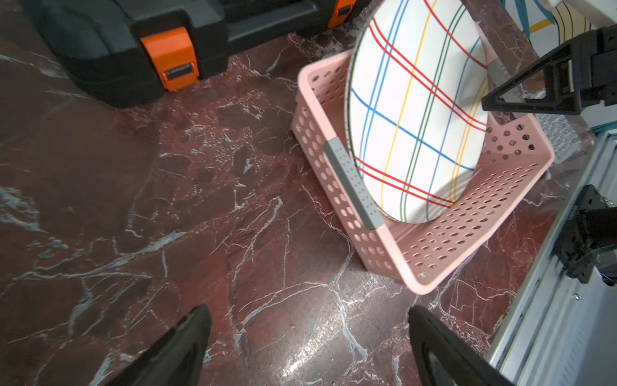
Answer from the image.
point-to-point distance point (158, 85)–point (347, 361) (inches): 13
point (84, 36) to point (379, 29) straight line (inches): 9
point (552, 112) → point (280, 196) length (inches): 12
depth at point (84, 36) (inches): 6
point (379, 29) z distance from camera (inches): 8
estimated depth of point (280, 196) (inches): 10
